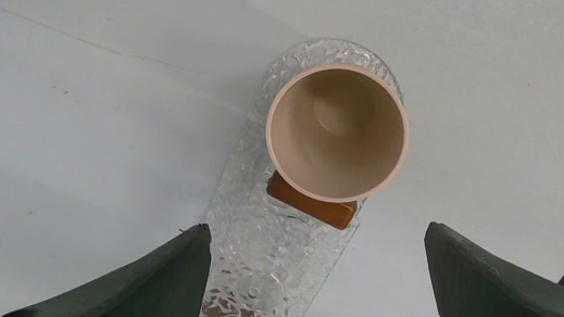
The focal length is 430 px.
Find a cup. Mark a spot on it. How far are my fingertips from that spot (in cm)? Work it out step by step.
Where the fingertips would meet: pixel (317, 224), depth: about 14.9 cm
Cup: pixel (338, 132), depth: about 33.8 cm
Forward = object depth - fingertip depth = 33.8 - 14.9 = 18.9 cm
Right of the fingertips: about 1.4 cm
Down from the fingertips: about -5.0 cm
Straight-line distance = sqrt(forward^2 + right^2 + down^2) = sqrt(18.9^2 + 1.4^2 + (-5.0)^2) = 19.6 cm
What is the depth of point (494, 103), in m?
0.33
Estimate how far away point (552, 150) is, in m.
0.33
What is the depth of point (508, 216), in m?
0.35
